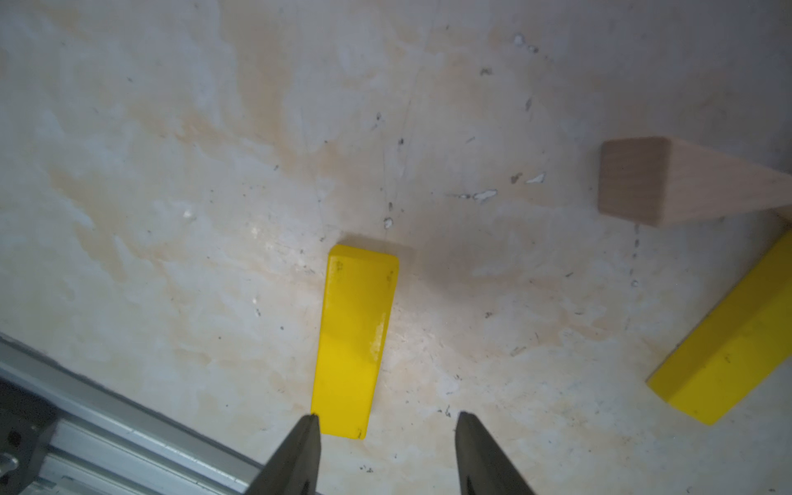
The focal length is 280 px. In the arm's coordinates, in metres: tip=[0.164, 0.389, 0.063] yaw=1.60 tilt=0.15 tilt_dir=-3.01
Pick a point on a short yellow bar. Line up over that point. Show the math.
Short yellow bar: pixel (361, 272)
Going straight down, the gripper lands at: (394, 333)
Gap right in the picture: about -0.014 m
Gap up in the picture: about 0.035 m
Picture right, in the arm's axes = (cos(yaw), sin(yaw)) = (cos(1.60), sin(1.60)) = (-0.029, 1.000)
Picture up, in the arm's axes = (-sin(yaw), cos(yaw)) = (-1.000, -0.029)
Move = gap right * picture right + gap up * picture up = -0.014 * (-0.029, 1.000) + 0.035 * (-1.000, -0.029) = (-0.035, -0.015) m
Goal = tip + move = (0.164, 0.389) + (-0.035, -0.015) = (0.129, 0.374) m
Distance to move = sqrt((-0.035)^2 + (-0.015)^2) = 0.038 m
Already lined up (within 0.02 m)? 0.038 >= 0.02, so no
